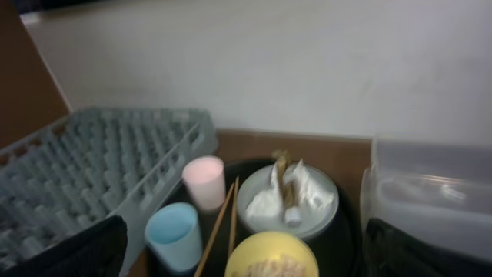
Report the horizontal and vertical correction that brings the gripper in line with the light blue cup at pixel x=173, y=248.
0.099 metres left / 0.212 metres down.
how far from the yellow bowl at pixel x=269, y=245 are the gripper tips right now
0.313 metres.
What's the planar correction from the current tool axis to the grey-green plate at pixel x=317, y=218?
0.127 metres right / 0.240 metres down.
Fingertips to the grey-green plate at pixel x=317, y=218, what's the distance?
0.382 metres.
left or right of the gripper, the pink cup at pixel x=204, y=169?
Left.
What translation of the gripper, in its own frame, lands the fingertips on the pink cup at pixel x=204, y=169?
0.082 metres left / 0.192 metres down / 0.354 metres forward.
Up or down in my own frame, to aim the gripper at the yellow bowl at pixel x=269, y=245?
Down.
